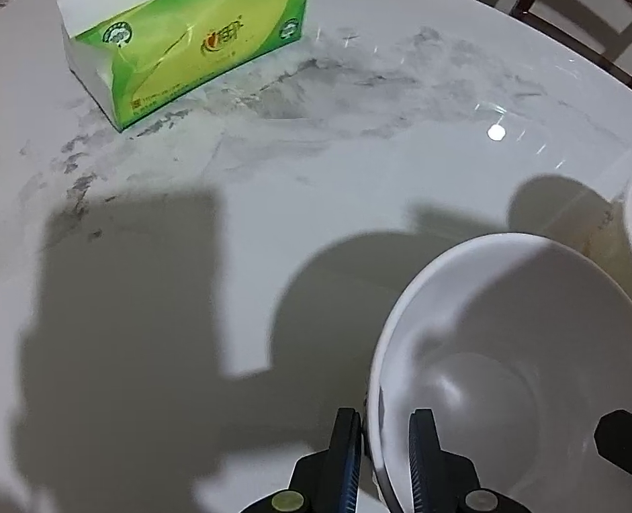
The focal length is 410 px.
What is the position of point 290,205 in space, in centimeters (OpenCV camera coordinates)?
(-1.2, -2.4, 19.7)

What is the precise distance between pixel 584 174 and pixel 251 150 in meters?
0.219

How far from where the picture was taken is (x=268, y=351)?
0.539 feet

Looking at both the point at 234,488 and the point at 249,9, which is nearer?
the point at 234,488

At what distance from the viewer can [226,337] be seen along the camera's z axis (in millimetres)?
165

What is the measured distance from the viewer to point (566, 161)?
242 millimetres

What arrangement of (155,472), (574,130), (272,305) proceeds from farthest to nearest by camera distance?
(574,130)
(272,305)
(155,472)

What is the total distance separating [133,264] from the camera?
17.6 cm

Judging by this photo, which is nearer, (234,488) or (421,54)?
(234,488)

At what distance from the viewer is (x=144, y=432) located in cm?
14.4

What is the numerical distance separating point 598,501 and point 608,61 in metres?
0.905

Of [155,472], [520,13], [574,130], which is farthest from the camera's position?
[520,13]

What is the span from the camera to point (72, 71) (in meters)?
0.233

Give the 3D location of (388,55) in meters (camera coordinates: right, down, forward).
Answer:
(0.045, -0.142, 0.263)

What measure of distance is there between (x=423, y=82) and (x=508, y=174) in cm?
8.6

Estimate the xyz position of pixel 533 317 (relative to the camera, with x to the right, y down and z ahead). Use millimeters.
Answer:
(83, 22, 142)

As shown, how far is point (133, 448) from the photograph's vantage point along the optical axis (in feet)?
0.462

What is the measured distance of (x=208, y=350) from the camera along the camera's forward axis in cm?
16.2

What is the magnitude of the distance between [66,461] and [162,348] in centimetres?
6.7

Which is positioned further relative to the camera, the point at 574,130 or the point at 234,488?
the point at 574,130

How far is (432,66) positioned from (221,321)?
222mm

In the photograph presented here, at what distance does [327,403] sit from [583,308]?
0.352 feet

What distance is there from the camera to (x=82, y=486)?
130 millimetres
